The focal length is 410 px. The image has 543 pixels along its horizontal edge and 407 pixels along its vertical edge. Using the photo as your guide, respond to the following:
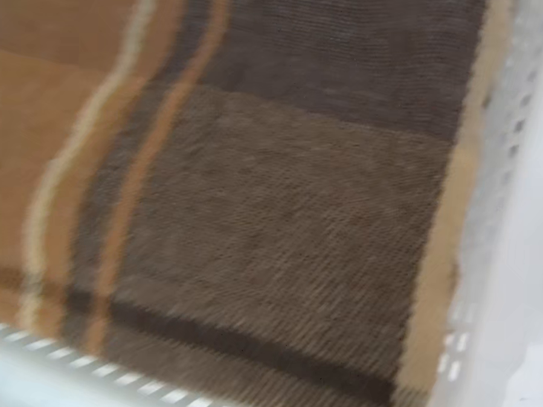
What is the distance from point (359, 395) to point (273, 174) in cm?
7.7

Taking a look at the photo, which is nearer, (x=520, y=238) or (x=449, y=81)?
(x=520, y=238)

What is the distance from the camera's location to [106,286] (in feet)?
0.56

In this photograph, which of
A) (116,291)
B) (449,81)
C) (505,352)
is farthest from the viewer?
(116,291)

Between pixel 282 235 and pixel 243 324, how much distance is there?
3.2 cm

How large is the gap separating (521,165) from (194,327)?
0.13m

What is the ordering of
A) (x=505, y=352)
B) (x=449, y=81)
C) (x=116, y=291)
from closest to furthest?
1. (x=505, y=352)
2. (x=449, y=81)
3. (x=116, y=291)

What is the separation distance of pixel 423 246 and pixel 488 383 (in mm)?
48

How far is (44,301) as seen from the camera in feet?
0.59

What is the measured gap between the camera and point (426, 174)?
136 millimetres

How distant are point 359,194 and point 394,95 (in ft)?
0.12

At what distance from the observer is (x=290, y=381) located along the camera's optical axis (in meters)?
0.14

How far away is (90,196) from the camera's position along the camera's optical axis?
176 mm

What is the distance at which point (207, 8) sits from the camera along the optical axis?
185 millimetres

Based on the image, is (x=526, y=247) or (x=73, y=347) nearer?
(x=526, y=247)

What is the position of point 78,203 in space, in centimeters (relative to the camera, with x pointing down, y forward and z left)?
(0.1, 17.8, 6.9)

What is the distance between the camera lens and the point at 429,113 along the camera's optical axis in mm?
139

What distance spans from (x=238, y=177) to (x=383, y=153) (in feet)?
0.17

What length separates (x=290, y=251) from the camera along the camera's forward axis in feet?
0.47

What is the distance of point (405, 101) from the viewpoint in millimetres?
143

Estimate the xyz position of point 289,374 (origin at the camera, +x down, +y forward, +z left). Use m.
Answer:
(0.055, 0.139, -0.006)

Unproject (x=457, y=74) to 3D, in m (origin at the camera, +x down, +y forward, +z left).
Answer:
(-0.044, 0.139, -0.067)
